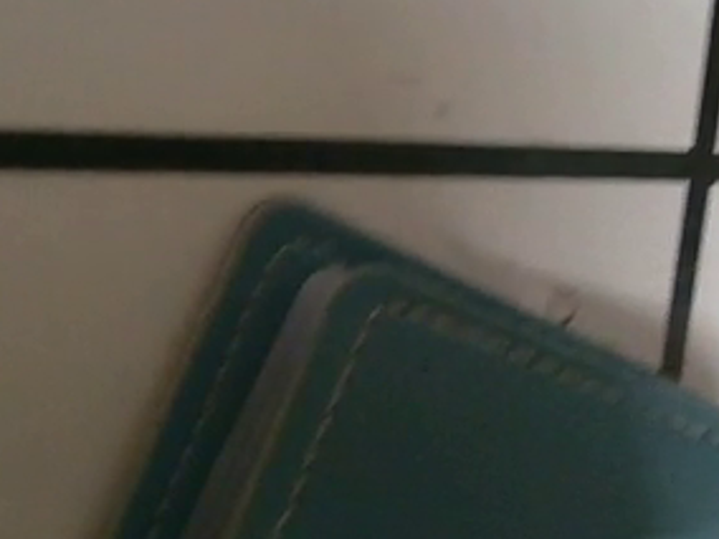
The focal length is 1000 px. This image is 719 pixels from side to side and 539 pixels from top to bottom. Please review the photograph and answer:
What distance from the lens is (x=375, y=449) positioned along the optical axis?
93 millimetres

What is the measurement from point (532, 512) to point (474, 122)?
0.042m

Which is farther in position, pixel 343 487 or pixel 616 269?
pixel 616 269

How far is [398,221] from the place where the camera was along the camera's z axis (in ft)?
0.354

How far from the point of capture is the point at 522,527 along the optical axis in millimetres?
101

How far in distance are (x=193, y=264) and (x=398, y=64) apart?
29mm

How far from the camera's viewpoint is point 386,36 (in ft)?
0.337

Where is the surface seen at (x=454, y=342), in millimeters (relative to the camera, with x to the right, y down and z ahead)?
(9, 7, 94)

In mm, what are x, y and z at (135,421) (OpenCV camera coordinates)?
(-23, 15, 102)

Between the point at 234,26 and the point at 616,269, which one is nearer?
the point at 234,26

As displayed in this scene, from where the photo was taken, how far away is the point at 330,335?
0.090 metres

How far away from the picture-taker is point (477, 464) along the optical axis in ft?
0.320

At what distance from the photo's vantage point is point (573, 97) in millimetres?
113

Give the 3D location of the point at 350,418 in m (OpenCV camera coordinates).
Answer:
(-0.001, 0.014, 0.092)

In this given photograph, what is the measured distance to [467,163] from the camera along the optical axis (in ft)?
0.360

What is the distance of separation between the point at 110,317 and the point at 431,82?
4.1cm

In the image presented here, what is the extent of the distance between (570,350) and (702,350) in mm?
37

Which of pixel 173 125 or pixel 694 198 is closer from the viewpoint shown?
pixel 173 125

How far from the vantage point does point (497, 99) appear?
10.9 cm

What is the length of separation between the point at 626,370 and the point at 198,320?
0.146ft

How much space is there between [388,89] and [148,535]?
0.051m
